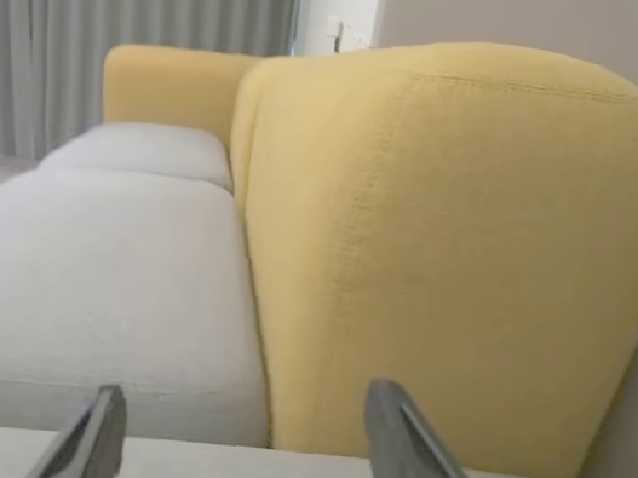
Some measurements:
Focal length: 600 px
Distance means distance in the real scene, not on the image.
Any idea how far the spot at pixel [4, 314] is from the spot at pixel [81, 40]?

324.0 centimeters.

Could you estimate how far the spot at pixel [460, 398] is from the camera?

54.5 centimeters.

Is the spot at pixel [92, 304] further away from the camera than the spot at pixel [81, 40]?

No.

